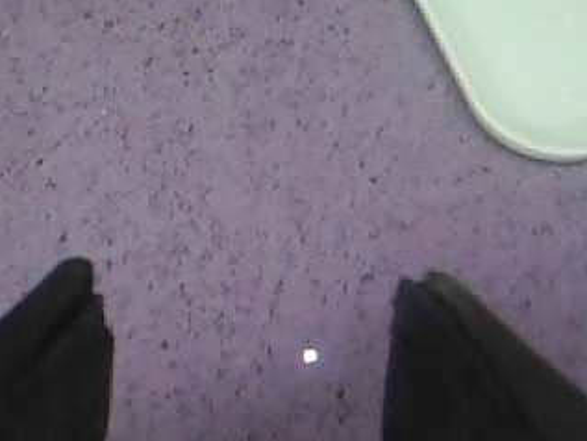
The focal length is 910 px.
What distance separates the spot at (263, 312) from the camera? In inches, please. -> around 12.4 inches
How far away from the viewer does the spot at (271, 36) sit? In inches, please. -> around 14.1 inches
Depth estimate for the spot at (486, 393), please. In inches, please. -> around 3.7 inches
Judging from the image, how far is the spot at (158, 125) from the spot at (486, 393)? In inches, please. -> around 10.4 inches
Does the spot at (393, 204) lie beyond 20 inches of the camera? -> no
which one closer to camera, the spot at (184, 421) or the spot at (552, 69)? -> the spot at (184, 421)
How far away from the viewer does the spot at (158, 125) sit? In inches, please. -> around 13.5 inches
